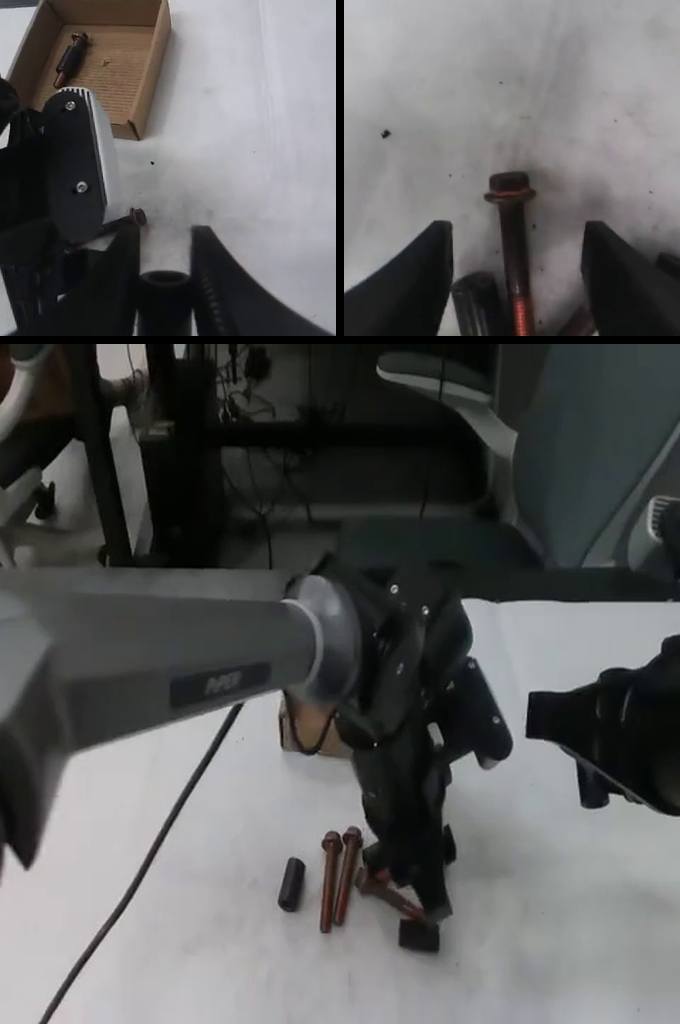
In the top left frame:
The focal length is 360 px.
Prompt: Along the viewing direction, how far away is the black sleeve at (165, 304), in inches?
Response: 4.0 inches

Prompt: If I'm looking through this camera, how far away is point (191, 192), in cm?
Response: 33.4 centimetres

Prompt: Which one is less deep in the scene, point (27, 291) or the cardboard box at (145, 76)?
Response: point (27, 291)

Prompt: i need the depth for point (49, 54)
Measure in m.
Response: 0.427 metres

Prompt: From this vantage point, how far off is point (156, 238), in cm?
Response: 32.5 centimetres

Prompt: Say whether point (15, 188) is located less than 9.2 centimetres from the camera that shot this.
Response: no

